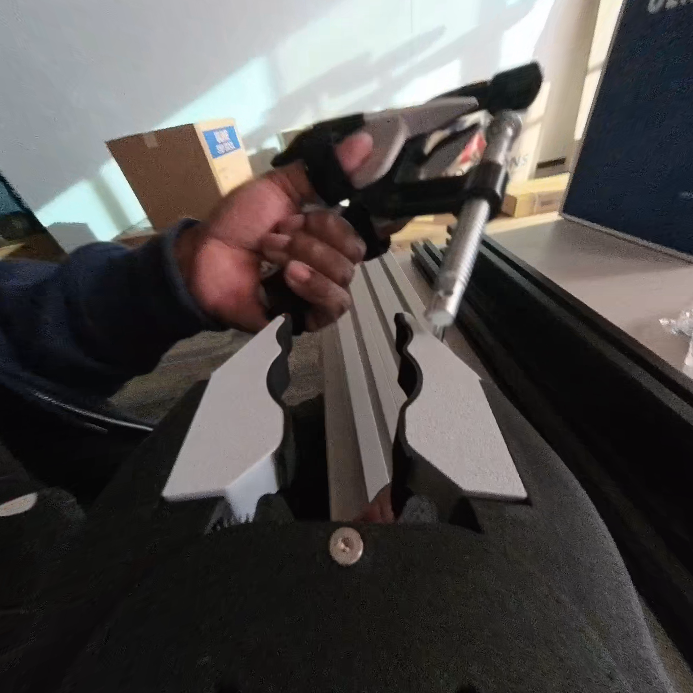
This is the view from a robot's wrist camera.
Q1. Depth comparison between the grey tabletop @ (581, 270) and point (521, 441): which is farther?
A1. The grey tabletop @ (581, 270).

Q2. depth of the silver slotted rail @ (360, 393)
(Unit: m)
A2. 0.255 meters.

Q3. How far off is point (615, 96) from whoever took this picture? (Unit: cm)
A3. 37.8 centimeters.

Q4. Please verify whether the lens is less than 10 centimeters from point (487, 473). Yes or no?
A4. Yes.

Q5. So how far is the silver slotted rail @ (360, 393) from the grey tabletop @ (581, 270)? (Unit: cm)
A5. 35.5 centimeters.

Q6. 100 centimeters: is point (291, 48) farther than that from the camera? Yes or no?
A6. Yes.

